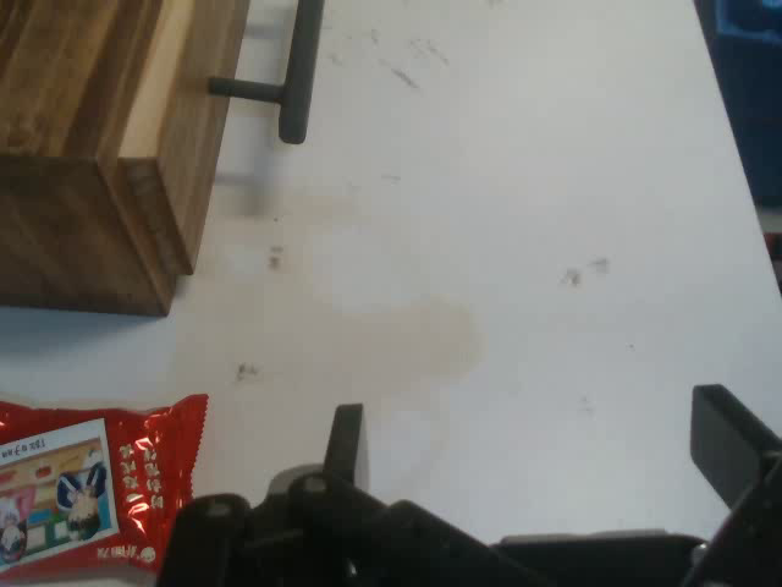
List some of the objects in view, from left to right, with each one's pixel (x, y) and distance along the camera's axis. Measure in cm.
1. red snack packet: [81, 489], 34.2 cm
2. wooden drawer box: [111, 129], 31.4 cm

